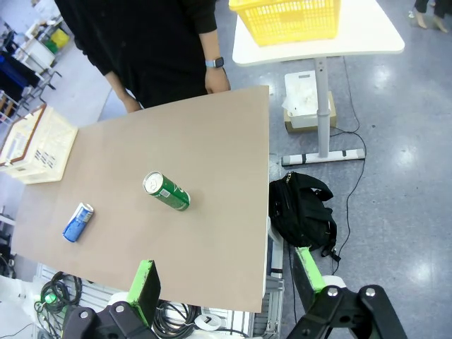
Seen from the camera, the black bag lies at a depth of 1060 millimetres.
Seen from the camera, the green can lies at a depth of 530 millimetres.
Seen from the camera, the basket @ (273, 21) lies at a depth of 685 millimetres.
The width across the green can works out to 51 millimetres.
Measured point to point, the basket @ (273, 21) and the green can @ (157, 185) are 600 millimetres apart.
